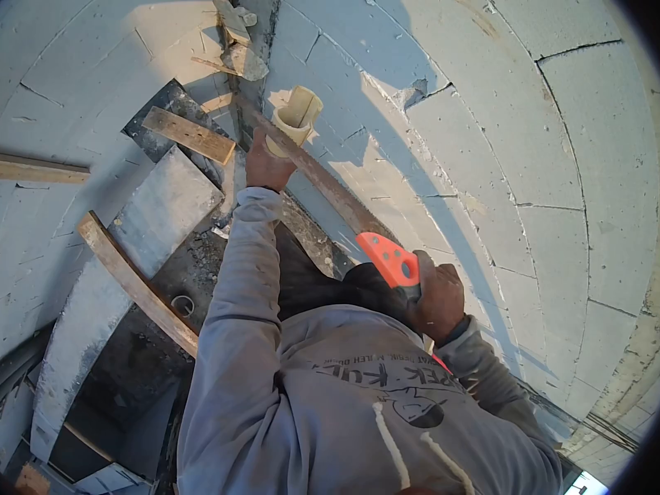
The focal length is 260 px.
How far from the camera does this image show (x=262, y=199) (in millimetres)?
367

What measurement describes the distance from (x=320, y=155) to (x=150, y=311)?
3.544 ft

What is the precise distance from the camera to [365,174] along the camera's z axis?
1061 mm

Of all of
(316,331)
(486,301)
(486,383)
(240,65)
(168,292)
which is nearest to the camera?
(486,383)

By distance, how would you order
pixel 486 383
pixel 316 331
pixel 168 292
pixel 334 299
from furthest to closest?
pixel 168 292 > pixel 334 299 > pixel 316 331 > pixel 486 383

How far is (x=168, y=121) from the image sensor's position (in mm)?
775

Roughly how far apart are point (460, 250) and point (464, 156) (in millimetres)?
466

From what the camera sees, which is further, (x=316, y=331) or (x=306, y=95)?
(x=316, y=331)

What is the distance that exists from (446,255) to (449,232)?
0.192 meters

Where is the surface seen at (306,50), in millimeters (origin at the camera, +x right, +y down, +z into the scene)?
(-56, -609, 611)

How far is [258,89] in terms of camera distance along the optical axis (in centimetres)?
107.1

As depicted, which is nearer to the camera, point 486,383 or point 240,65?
point 486,383

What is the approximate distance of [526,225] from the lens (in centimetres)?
51.0

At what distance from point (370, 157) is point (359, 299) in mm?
574

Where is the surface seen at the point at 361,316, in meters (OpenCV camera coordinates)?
(0.065, 0.139, 0.501)

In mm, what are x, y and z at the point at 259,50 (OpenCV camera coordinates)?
(-248, -753, 727)

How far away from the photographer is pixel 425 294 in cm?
32.0

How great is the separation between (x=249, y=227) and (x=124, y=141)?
3.150 ft

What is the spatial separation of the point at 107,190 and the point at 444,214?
1575mm

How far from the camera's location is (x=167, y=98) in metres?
0.792

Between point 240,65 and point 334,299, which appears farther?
point 240,65

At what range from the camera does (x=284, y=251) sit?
2.002 feet

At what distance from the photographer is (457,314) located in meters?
0.319
